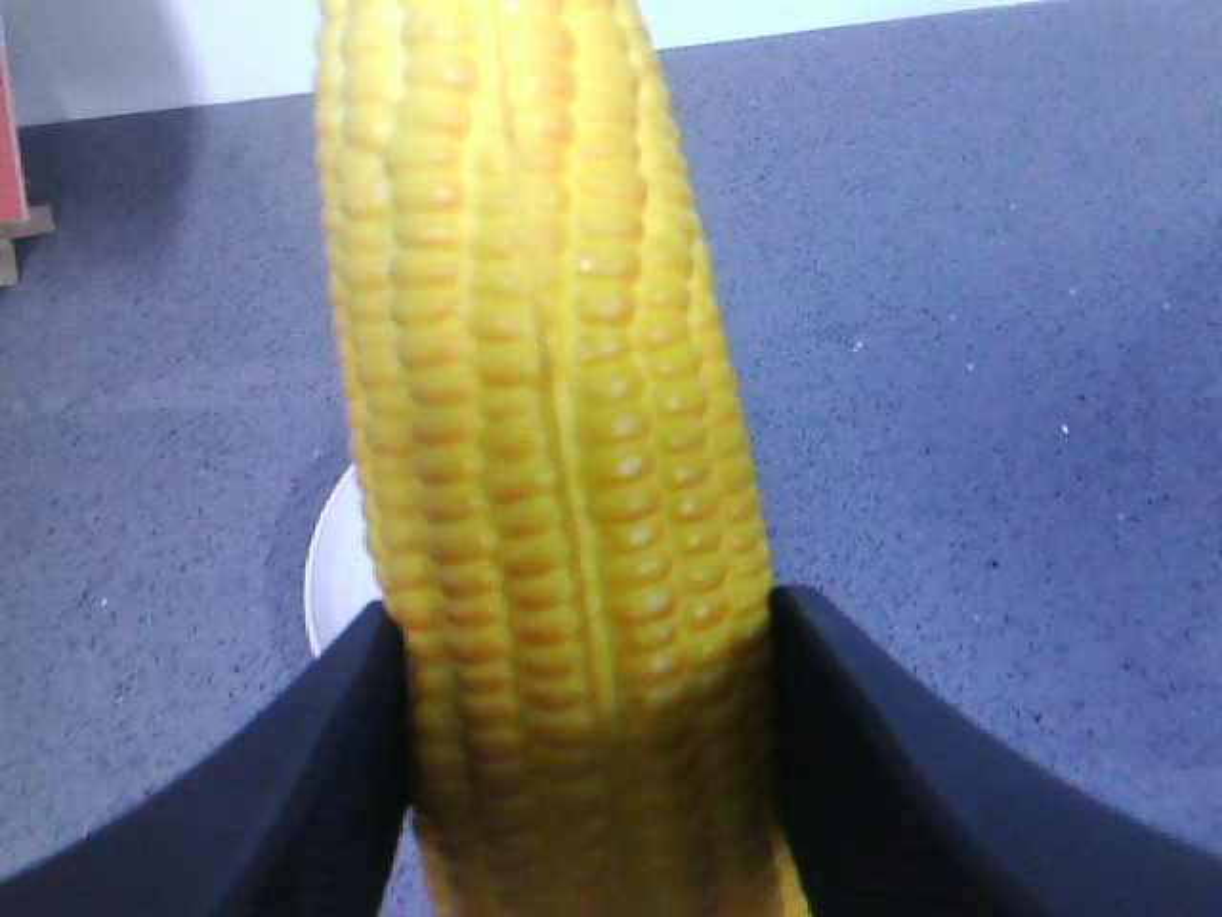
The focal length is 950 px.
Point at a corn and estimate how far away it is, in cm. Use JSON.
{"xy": [554, 449], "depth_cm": 9.2}
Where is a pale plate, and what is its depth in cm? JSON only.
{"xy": [340, 581], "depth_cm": 45.1}
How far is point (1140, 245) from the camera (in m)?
0.499
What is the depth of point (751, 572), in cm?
10.3
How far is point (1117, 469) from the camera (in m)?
0.436
